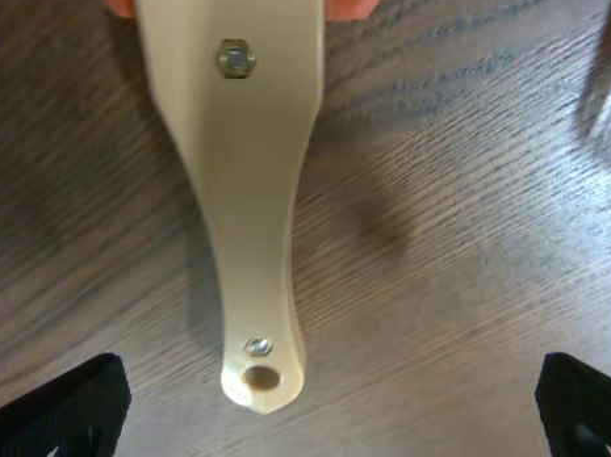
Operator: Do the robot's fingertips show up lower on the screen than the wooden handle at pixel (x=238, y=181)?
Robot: yes
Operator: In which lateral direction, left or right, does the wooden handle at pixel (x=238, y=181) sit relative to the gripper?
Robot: left
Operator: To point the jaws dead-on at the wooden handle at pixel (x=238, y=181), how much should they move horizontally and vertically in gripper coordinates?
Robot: left 0.020 m and up 0.039 m
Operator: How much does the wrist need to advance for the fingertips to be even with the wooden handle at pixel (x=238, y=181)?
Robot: approx. 0.019 m
